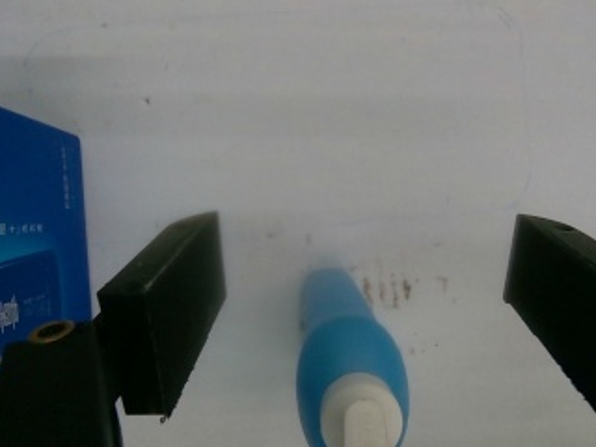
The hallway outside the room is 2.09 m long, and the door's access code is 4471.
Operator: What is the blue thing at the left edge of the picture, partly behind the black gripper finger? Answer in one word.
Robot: Box
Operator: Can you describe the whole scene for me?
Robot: Two black gripper fingers reach in from the left and right over a white surface with some dark marks and smudges. Between them, toward the bottom, is a rounded blue object with a white end. A darker blue item with pale printing is at the left edge.
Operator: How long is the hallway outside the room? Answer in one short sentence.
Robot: The hallway is 2.09 m long.
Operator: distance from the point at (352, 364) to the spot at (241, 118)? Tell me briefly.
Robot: I get 234 millimeters.
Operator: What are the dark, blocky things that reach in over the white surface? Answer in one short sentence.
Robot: They are the black fingers of the gripper.
